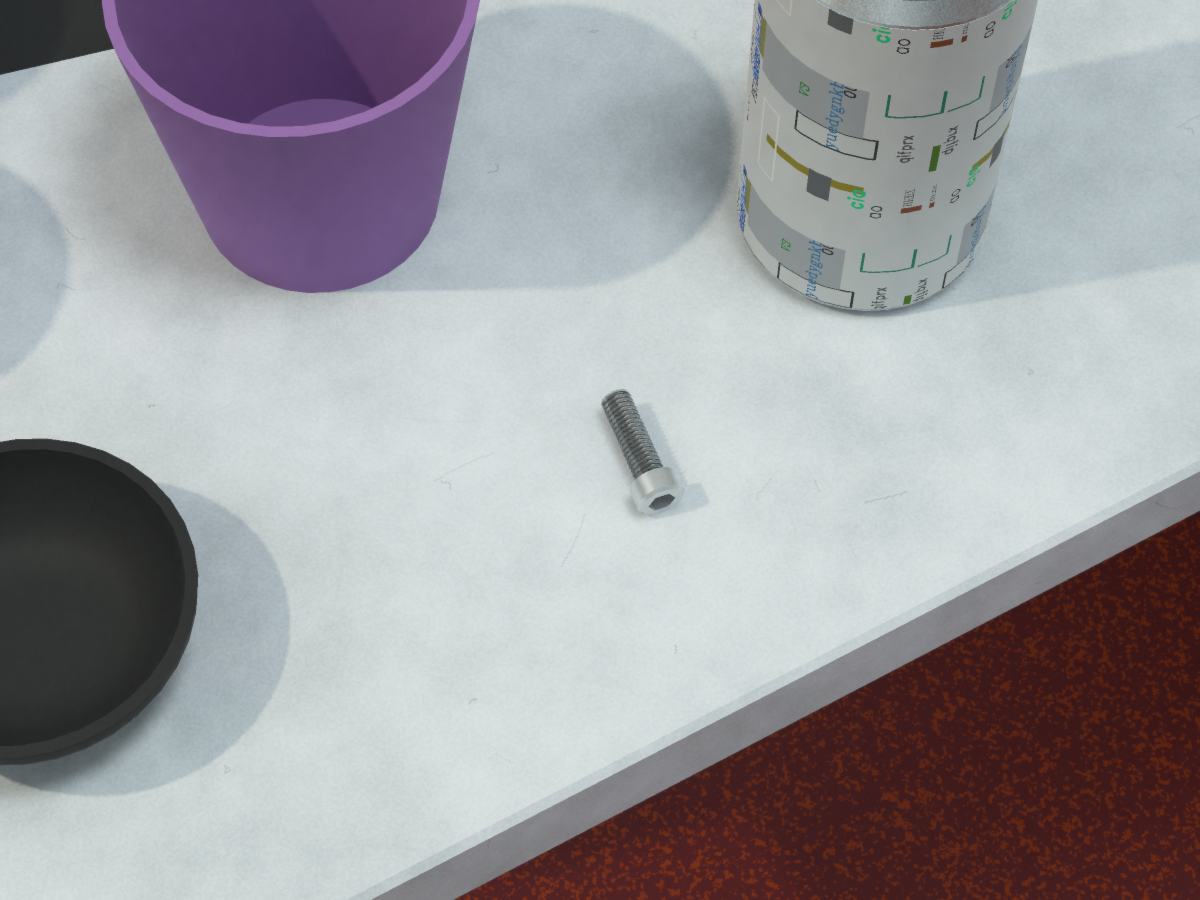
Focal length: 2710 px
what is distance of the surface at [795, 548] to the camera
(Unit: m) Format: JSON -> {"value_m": 0.668}
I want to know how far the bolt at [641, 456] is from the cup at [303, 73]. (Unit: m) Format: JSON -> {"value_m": 0.146}
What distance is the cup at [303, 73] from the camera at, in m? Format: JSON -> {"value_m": 0.725}
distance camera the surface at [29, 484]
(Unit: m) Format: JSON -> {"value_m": 0.657}
